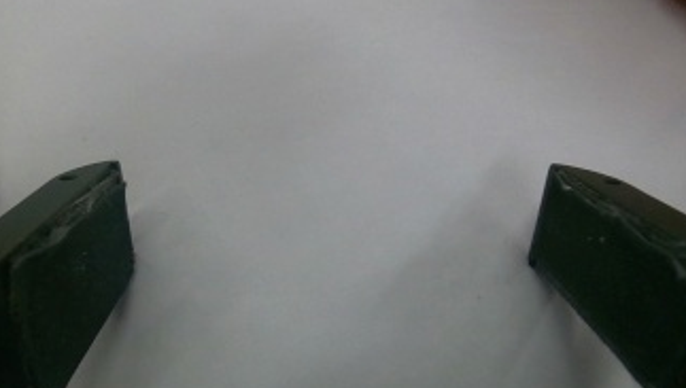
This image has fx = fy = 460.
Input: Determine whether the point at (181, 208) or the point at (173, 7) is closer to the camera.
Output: the point at (181, 208)
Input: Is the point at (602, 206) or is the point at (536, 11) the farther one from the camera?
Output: the point at (536, 11)
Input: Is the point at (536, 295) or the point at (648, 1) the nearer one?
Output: the point at (536, 295)
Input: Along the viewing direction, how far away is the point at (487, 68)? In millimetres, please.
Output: 127 mm
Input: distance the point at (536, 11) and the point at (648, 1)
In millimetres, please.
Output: 36 mm
